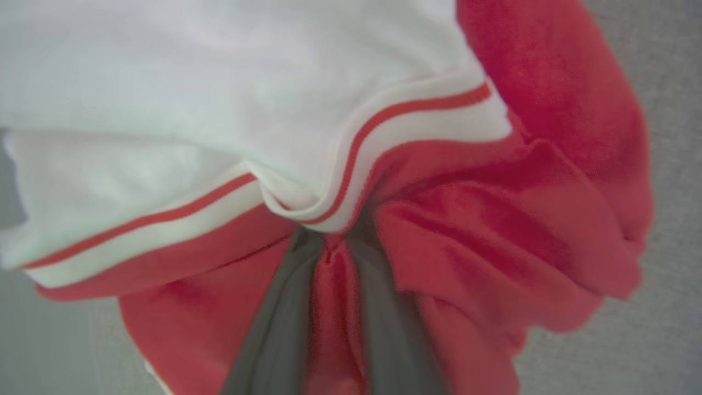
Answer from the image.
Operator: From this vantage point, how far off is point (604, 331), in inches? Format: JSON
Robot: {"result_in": 3.7}
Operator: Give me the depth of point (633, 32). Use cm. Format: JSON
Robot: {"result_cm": 7.5}
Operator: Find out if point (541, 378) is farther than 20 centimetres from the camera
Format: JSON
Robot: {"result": false}
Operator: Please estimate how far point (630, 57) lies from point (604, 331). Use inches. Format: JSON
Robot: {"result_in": 3.8}
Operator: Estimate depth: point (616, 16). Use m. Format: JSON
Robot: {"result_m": 0.073}
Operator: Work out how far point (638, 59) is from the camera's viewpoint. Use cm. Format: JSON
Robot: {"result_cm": 7.6}
